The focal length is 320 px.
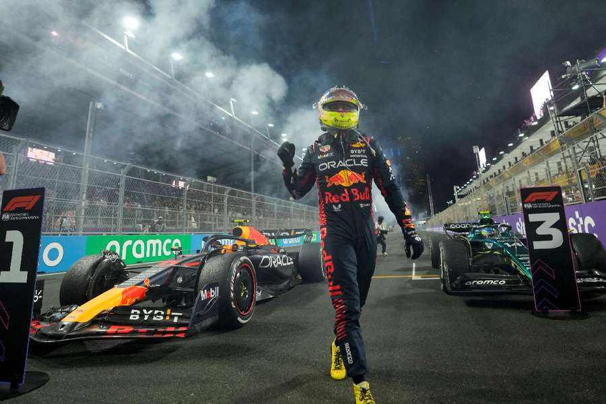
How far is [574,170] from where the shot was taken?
21.5ft

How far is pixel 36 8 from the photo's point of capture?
32.6 feet

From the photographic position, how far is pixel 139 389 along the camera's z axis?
190cm

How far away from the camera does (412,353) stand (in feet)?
7.61

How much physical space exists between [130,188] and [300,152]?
20474 millimetres

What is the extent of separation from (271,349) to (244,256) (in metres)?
1.15

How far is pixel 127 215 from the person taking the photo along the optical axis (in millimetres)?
8625

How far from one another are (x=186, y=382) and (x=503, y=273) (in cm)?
432

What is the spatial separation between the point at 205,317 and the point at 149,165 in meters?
25.5

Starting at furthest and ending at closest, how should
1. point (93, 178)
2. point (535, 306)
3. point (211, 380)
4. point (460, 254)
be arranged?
point (93, 178) → point (460, 254) → point (535, 306) → point (211, 380)

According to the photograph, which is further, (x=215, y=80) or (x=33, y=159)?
(x=215, y=80)

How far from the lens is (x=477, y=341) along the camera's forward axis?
251cm

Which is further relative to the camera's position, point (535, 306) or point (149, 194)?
point (149, 194)

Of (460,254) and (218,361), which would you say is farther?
(460,254)

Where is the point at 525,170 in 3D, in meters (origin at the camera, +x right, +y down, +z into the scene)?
(6.42, -0.90, 9.22)

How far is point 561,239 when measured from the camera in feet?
10.5

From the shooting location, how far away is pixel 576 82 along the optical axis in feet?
56.7

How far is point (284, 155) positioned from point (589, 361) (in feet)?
7.71

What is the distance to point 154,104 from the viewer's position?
640 inches

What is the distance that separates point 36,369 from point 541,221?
179 inches

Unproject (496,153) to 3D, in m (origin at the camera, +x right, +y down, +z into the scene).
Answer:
(23.69, -5.89, 39.12)

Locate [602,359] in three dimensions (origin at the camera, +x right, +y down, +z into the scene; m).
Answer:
(1.91, 1.01, 2.04)

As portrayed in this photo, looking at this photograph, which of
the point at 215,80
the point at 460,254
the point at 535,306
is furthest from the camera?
the point at 215,80
